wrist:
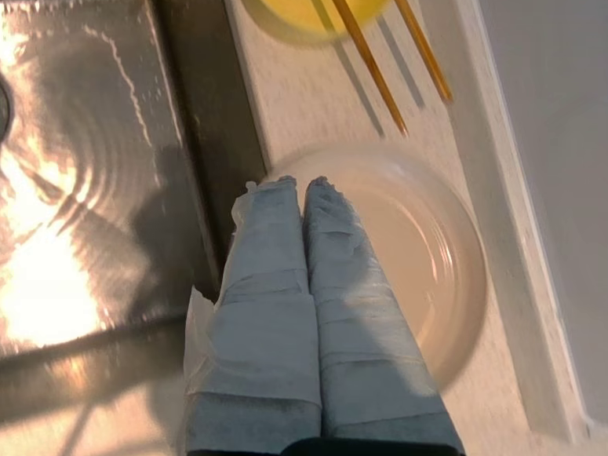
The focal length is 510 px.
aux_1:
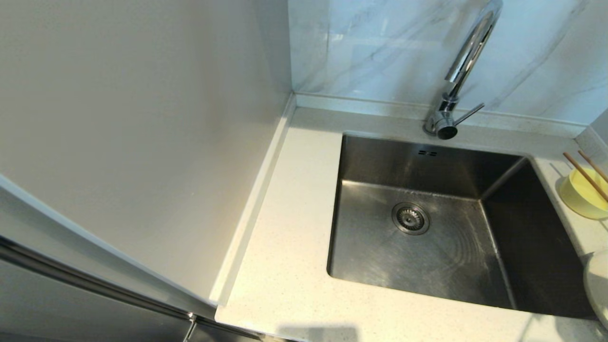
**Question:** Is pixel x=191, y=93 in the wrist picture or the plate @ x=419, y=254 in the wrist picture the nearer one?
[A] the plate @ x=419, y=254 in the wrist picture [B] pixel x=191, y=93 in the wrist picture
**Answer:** A

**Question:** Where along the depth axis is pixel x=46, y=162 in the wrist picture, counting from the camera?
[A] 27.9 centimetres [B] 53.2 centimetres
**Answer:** B

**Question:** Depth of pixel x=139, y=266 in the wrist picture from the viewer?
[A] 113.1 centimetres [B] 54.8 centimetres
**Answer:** B

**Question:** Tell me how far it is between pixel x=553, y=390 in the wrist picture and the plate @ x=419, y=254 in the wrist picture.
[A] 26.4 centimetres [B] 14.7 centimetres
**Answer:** B

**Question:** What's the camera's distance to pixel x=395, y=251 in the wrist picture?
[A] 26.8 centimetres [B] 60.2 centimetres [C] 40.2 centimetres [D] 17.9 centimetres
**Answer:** C

